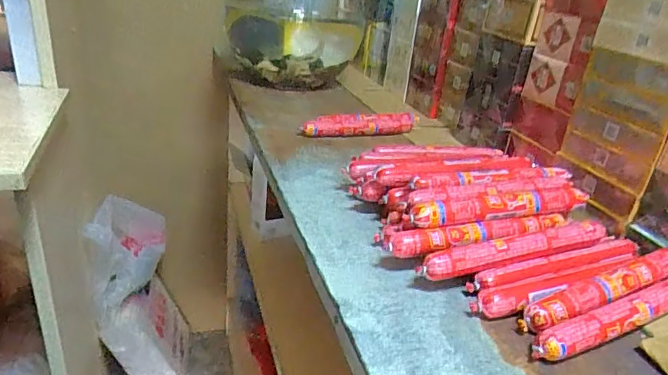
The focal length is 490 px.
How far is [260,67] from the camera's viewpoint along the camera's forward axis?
2.691 feet

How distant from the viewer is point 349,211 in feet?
1.485

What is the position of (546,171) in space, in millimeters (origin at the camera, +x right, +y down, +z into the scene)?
(197, -15, 451)

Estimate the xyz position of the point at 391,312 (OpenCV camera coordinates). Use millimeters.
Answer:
(38, 84, 326)

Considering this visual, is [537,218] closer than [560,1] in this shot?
Yes

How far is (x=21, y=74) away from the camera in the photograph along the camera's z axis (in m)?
0.698

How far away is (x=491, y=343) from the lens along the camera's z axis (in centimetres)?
31.2

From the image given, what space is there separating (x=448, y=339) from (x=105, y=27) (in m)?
0.996

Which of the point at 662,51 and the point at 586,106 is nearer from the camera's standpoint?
the point at 662,51

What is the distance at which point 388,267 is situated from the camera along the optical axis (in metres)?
0.373

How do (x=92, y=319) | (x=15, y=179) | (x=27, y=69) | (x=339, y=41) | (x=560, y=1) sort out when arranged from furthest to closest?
1. (x=339, y=41)
2. (x=92, y=319)
3. (x=27, y=69)
4. (x=560, y=1)
5. (x=15, y=179)

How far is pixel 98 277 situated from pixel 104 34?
50.3cm

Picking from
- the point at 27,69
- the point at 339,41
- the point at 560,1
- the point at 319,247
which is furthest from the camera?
the point at 339,41

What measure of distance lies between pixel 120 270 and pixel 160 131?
0.369 meters

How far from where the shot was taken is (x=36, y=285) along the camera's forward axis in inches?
24.52

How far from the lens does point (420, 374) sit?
0.912 ft

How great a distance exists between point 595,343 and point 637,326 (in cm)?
4.8

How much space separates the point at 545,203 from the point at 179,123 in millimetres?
973

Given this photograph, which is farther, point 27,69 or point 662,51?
point 27,69

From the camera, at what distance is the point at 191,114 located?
1.149 meters

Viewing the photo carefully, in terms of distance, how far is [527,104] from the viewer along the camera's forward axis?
57.0cm

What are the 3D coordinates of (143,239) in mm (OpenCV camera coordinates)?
(-410, 113, 1048)

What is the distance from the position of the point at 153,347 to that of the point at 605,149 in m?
0.977
